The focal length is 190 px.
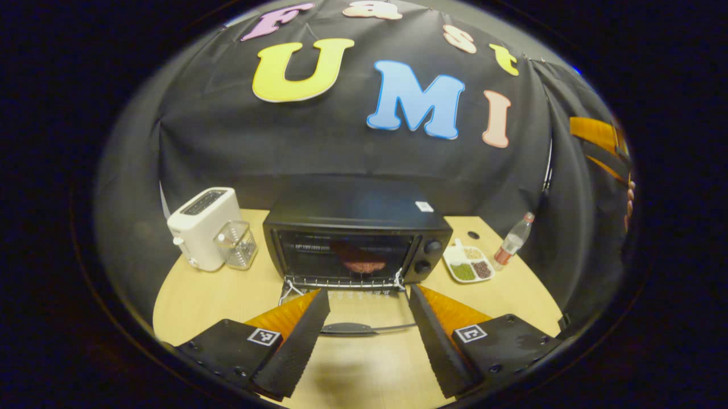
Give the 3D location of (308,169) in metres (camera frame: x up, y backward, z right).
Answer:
(0.148, -0.581, -0.192)

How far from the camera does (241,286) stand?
333 millimetres

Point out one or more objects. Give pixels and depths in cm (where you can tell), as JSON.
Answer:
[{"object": "electric oven", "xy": [356, 239]}, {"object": "bottle", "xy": [513, 242], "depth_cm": 38.6}, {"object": "white toaster", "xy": [202, 227]}]

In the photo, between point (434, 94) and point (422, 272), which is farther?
point (434, 94)

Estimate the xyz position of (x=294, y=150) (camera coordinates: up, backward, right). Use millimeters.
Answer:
(215, -539, -234)

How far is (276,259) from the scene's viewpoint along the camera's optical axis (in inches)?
12.92

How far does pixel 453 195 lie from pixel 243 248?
2.579 ft

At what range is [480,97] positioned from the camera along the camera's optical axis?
0.493 meters

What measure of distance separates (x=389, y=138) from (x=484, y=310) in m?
0.647

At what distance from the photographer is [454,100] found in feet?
1.646

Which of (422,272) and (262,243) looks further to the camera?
(262,243)

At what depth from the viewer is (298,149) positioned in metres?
0.539

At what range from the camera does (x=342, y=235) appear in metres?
0.293

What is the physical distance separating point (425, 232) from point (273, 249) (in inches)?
11.26

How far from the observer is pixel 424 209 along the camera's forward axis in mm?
366

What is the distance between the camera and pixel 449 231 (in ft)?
1.035

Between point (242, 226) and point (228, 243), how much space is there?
9.6 cm
